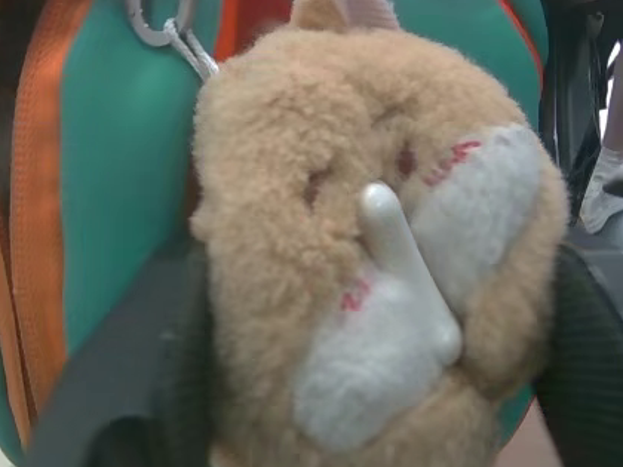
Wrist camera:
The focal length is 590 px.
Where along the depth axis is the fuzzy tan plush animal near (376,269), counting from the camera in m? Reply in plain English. The camera is separated from the fuzzy tan plush animal near (376,269) by 0.075 metres.
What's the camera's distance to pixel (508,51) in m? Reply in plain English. Looking through the camera, pixel (508,51) is about 0.137 metres away.
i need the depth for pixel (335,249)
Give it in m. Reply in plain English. Pixel (335,249) appears at a camera distance of 0.073 metres.
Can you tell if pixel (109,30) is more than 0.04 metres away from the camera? Yes.
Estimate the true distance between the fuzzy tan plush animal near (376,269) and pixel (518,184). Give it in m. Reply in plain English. The fuzzy tan plush animal near (376,269) and pixel (518,184) are 0.023 metres apart.
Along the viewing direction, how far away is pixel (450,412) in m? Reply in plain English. The distance from the camera to pixel (450,412) is 0.074 metres.
